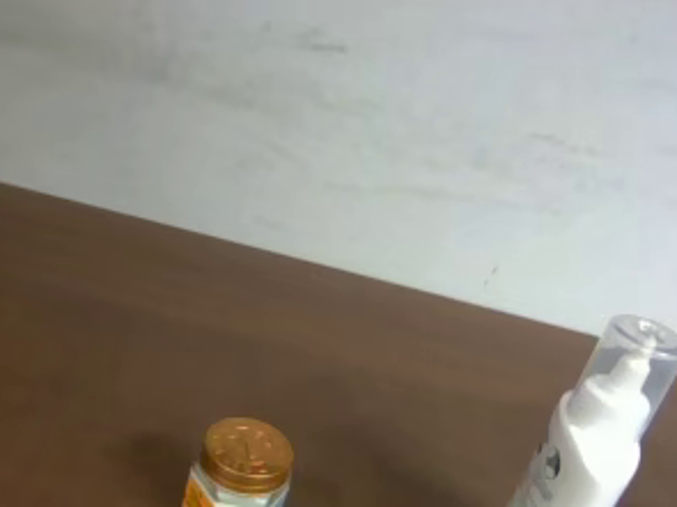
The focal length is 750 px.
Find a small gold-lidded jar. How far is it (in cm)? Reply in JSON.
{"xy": [237, 492], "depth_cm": 30.3}
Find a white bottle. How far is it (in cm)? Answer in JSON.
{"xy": [584, 464], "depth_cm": 28.1}
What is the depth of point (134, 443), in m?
0.379
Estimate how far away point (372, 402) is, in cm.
45.9
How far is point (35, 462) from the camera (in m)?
0.352
